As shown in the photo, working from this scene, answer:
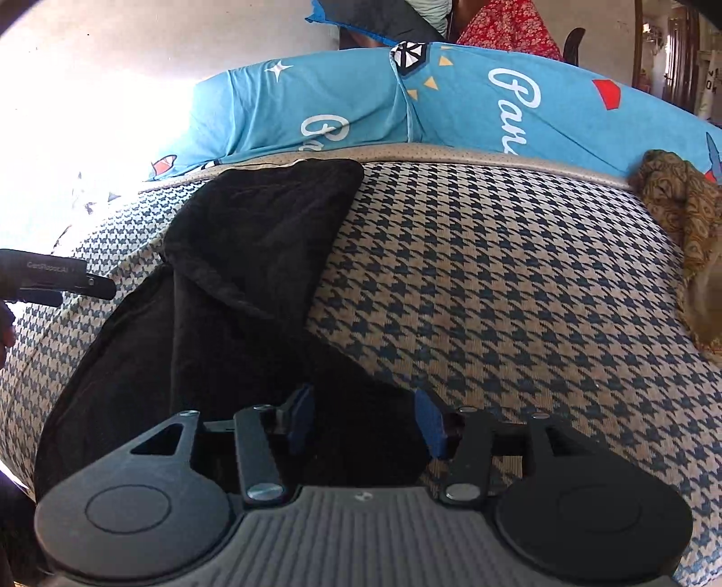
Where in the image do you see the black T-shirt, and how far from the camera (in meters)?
[252,279], 0.283 meters

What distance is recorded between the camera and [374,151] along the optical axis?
435 mm

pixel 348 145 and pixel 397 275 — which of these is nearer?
pixel 397 275

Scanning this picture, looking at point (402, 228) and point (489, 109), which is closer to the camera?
point (402, 228)

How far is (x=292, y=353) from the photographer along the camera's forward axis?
0.218m

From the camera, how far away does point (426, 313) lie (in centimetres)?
24.8

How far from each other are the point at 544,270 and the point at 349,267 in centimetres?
17.5

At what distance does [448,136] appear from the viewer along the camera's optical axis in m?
0.425

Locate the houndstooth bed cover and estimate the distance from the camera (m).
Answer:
[496,289], 0.261 m

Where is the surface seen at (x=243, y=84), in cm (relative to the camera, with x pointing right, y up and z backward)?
(-19.1, 36.9, -42.4)

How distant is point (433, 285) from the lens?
0.882 feet

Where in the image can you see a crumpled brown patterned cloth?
(685, 216)

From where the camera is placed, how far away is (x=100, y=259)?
356 mm

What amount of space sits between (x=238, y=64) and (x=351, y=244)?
111.5 cm

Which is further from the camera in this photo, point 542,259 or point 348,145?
point 348,145

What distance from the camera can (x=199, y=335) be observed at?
24.1 centimetres

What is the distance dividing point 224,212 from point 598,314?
15.15 inches

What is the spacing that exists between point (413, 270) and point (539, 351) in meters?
0.123

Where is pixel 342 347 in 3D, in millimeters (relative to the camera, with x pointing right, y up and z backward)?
(-14, -23, -234)

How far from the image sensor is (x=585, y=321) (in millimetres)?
228
